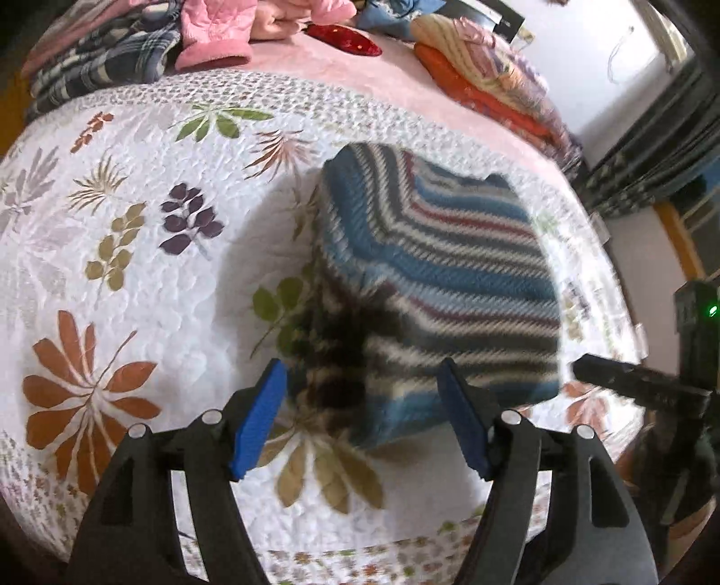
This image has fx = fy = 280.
Checking: how far is the point at (237,370) from my camera right now? -> 183 mm
How far off is the point at (539,235) from the quilt at (134,279)? -> 581 mm
Is the quilt at (134,279) at a shallower depth than the point at (294,84)? -> yes
